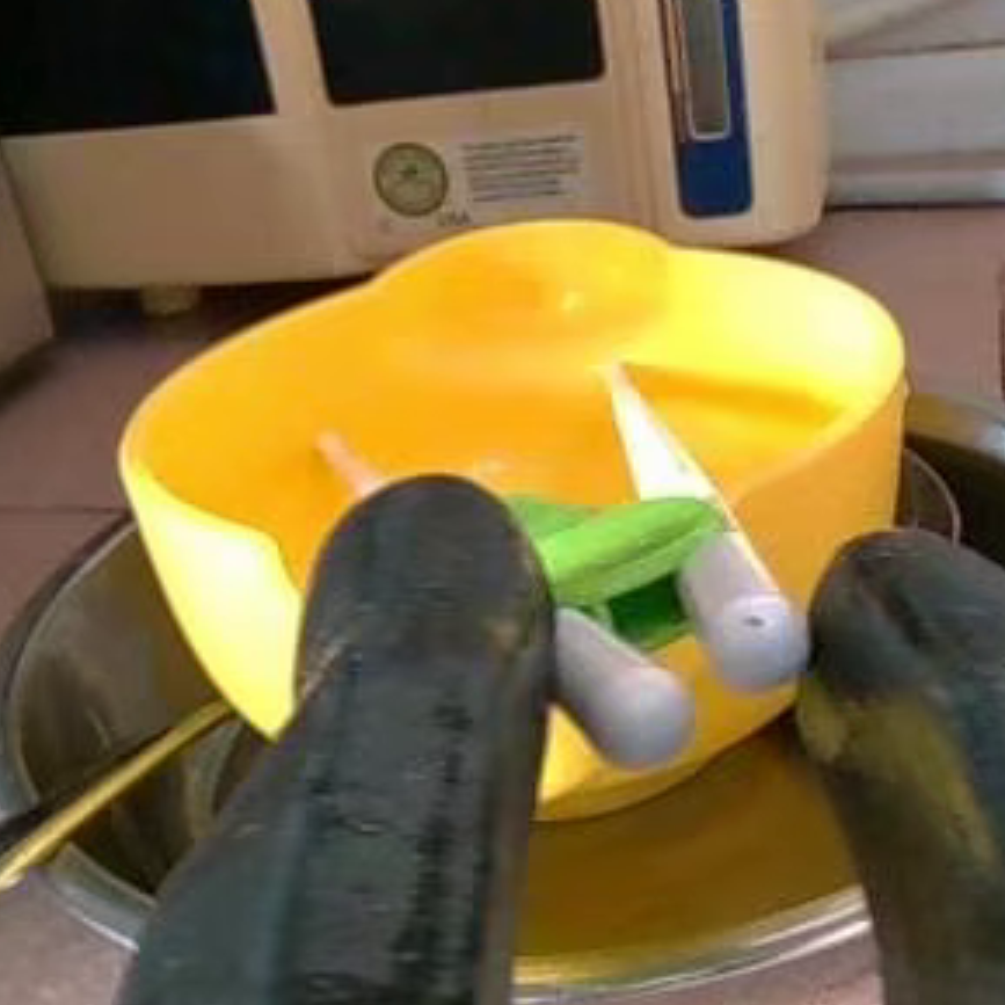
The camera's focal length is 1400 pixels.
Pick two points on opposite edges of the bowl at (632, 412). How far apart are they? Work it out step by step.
True size ≈ 11.1 cm
Opposite edges: (143, 543), (899, 342)
Size in pixels = √((899 − 143)² + (543 − 342)²) = 782 px
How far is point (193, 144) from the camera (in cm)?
36.1
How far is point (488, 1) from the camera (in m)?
0.33
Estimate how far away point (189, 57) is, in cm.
35.1
